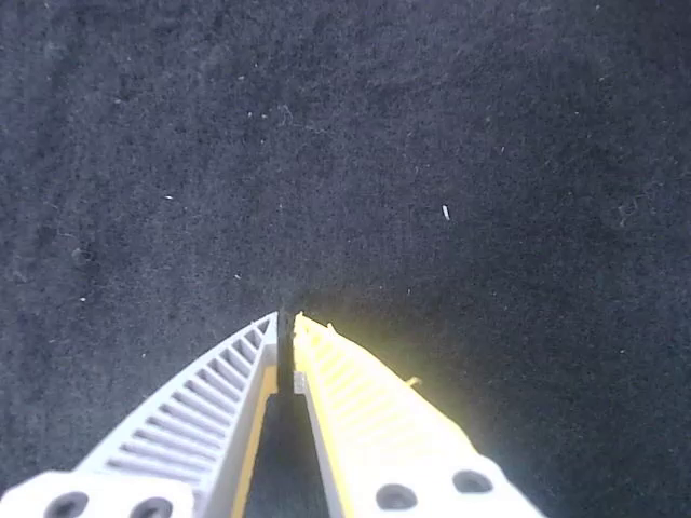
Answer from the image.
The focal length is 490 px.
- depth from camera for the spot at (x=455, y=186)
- Roughly 5.5 in.
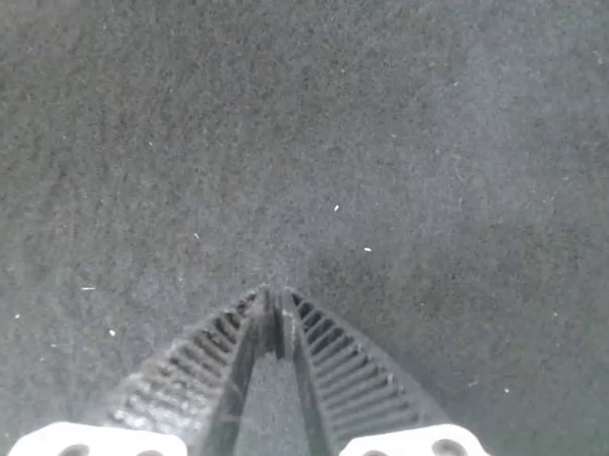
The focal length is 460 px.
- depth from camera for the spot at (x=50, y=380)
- Roughly 5.8 in.
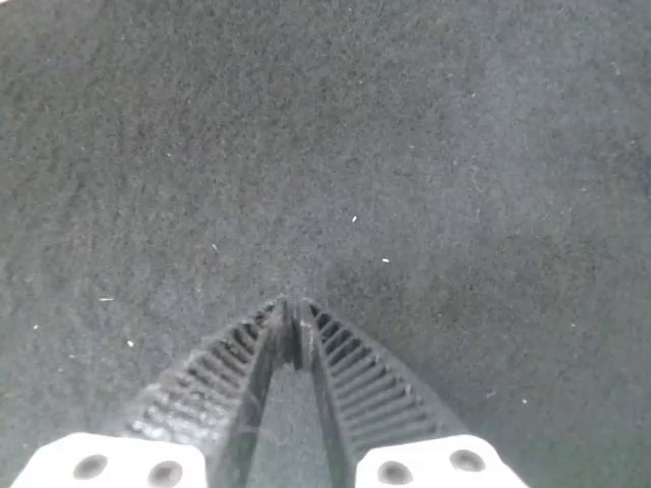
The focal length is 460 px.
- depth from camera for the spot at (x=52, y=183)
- Roughly 6.0 in.
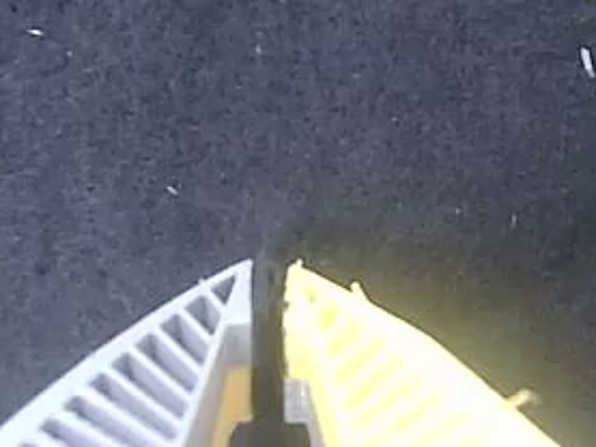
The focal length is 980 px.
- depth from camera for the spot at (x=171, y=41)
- Roughly 5.5 in.
